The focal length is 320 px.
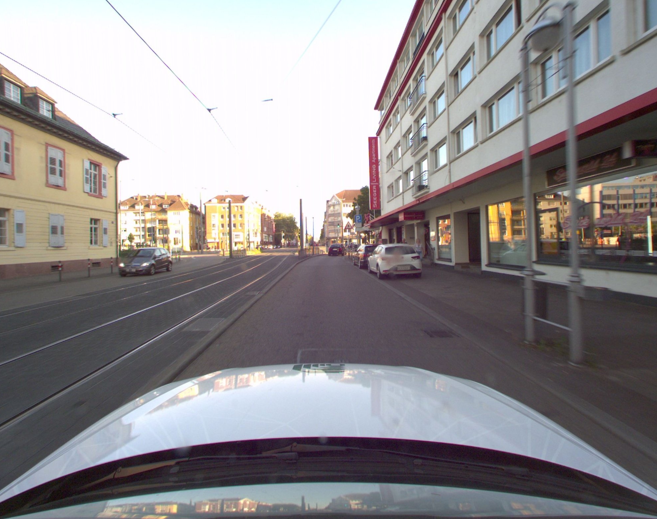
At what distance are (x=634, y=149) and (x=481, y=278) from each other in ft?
21.7

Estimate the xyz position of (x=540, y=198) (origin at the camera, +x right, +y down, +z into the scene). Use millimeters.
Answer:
(6423, -1851, 9931)

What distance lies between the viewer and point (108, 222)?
2425cm

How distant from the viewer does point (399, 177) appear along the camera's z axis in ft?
87.1

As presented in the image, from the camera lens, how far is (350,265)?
2123 cm

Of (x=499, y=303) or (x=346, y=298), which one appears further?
(x=346, y=298)

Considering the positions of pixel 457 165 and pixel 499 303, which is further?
pixel 457 165

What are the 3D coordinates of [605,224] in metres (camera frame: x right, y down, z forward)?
(6.46, -0.82, 7.77)

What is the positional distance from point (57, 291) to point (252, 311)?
384 inches

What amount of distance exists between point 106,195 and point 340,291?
22888 mm

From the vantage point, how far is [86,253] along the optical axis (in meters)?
21.9

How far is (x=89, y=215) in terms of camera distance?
22.2m

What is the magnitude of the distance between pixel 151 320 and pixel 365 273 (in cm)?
1155

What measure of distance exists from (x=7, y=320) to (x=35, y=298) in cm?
469

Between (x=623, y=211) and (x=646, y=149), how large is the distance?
173 cm

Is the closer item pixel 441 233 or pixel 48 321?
pixel 48 321

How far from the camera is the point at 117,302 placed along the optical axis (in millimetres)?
8423

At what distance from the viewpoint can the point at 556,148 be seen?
23.6 ft

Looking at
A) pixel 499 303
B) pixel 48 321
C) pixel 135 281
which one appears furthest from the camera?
pixel 135 281

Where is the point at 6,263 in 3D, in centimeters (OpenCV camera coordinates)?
(-1683, 21, 1608)

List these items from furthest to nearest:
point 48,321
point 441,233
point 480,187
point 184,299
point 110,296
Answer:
point 441,233 → point 480,187 → point 110,296 → point 184,299 → point 48,321

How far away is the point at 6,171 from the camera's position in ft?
52.1

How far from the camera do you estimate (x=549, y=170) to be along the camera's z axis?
9121 mm
